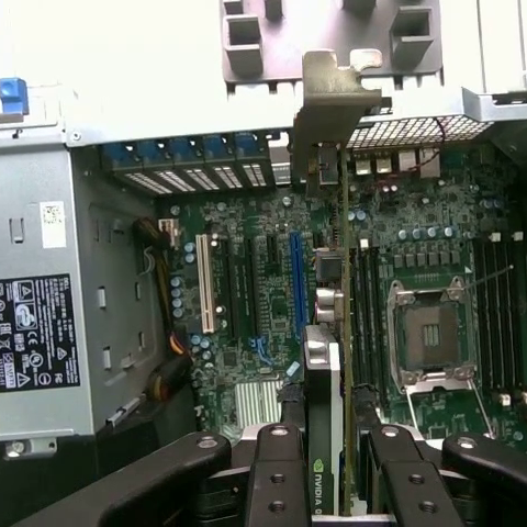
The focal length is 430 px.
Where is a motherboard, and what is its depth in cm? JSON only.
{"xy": [437, 291], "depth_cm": 39.0}
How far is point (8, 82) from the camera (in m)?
0.246
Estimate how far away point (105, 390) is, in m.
0.265
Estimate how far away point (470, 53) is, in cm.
41.3
